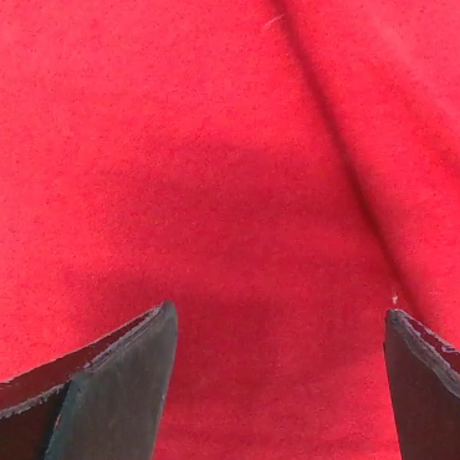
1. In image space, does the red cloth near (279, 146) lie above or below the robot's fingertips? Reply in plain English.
In the image, the red cloth near (279, 146) is above the robot's fingertips.
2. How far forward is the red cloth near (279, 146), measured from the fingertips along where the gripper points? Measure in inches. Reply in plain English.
Depth-wise, along the approach, the red cloth near (279, 146) lies in front of the fingers by 2.0in.
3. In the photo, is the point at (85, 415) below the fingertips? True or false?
True.
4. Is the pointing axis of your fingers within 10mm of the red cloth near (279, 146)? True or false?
false
